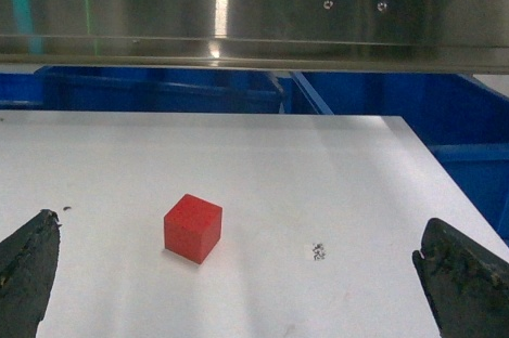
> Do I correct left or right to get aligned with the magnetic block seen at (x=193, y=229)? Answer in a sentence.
To bring the tool in line with the magnetic block seen at (x=193, y=229), nudge it left.
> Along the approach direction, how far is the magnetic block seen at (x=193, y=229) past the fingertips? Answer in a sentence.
Looking down the gripper's axis, the fingertips are behind the magnetic block seen at (x=193, y=229) by 17.2 centimeters.
